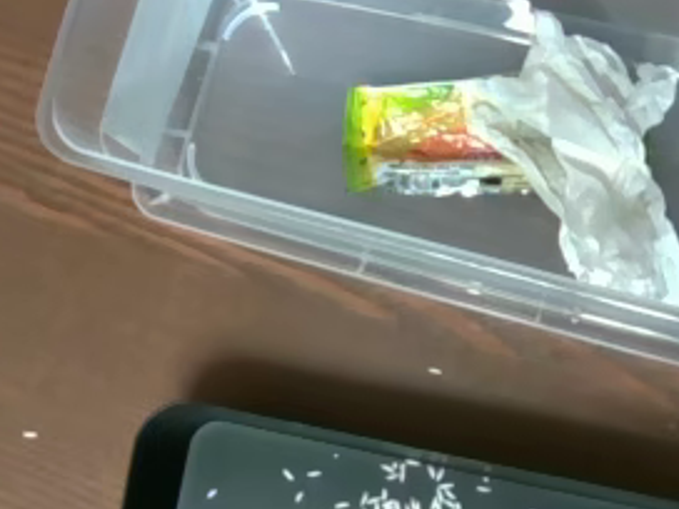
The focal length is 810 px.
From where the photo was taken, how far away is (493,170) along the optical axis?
356 millimetres

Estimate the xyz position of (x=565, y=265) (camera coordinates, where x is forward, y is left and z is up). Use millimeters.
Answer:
(369, -102, -5)

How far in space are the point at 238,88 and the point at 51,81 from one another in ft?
0.37

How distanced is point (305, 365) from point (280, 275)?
0.04 m

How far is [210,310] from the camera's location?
399 millimetres

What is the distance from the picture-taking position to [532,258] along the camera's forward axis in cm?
37.2

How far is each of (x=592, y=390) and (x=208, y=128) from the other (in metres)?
0.22

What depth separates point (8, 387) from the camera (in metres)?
0.41

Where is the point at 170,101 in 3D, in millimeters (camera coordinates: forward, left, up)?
(401, 82, 74)

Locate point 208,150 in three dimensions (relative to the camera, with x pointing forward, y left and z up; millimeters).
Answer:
(409, 65, 51)

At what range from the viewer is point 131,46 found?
352mm

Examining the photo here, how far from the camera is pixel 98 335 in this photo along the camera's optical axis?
0.41 metres

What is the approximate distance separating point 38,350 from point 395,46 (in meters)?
0.23

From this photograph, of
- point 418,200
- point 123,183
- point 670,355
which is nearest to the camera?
point 670,355

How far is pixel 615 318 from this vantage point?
0.35m

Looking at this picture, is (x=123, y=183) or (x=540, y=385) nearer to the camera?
(x=540, y=385)

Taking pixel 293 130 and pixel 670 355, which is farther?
pixel 293 130

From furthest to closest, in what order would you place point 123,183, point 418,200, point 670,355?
point 123,183 → point 418,200 → point 670,355

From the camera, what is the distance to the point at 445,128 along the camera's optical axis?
35.8cm

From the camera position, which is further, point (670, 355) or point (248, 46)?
point (248, 46)

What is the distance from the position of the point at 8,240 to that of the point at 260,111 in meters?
0.15

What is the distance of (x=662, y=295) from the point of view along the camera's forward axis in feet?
1.11
